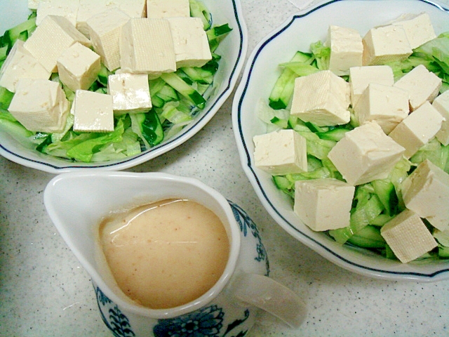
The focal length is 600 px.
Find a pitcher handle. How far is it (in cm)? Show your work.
Position in the image: (270, 298)
Opposite edges: (235, 279), (304, 316)
Size in pixels = sqrt((304 - 235)**2 + (316 - 279)**2) = 78 px
True size ~ 2.8 cm
Distance from the camera = focal length * true size / size in pixels = 600 * 2.8 / 78 = 21.5 cm
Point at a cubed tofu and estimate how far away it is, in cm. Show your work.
Position in the image: (365, 154)
Opposite edges: (332, 163), (401, 146)
Size in pixels = sqrt((401 - 332)**2 + (163 - 146)**2) = 71 px
True size ~ 2.9 cm
Distance from the camera = focal length * true size / size in pixels = 600 * 2.9 / 71 = 24.5 cm
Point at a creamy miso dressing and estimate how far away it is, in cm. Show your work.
Position in the image: (165, 252)
Opposite edges: (104, 252), (227, 252)
Size in pixels = 227 - 104 = 123 px
True size ~ 4.9 cm
Distance from the camera = focal length * true size / size in pixels = 600 * 4.9 / 123 = 23.9 cm
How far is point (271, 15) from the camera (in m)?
0.344
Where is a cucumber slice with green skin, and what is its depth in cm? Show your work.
Position in the image: (286, 83)
Opposite edges: (273, 108), (302, 53)
Size in pixels = sqrt((302 - 273)**2 + (108 - 53)**2) = 62 px
True size ~ 3.0 cm
Distance from the camera = focal length * true size / size in pixels = 600 * 3.0 / 62 = 29.0 cm
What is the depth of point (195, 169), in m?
0.308
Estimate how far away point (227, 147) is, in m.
0.312
